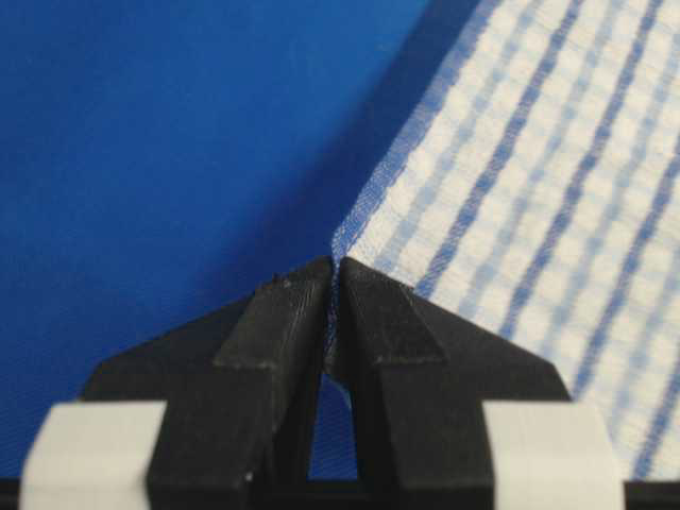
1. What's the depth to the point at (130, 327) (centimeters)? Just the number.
19.7
